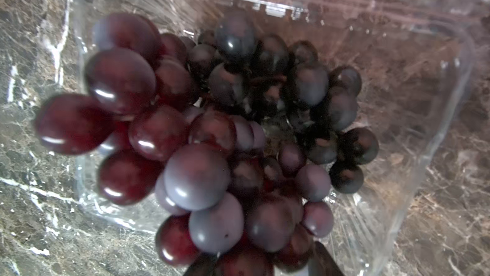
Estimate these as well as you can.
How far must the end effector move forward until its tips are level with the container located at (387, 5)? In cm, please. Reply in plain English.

Along the tool axis, the container located at (387, 5) sits beyond the tool tip by 7.4 cm.

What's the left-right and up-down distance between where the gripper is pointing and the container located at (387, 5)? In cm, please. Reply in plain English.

Aligning the claw with the container located at (387, 5) in the gripper's own frame takes 7.1 cm to the right and 9.6 cm up.

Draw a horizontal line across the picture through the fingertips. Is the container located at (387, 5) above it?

Yes.

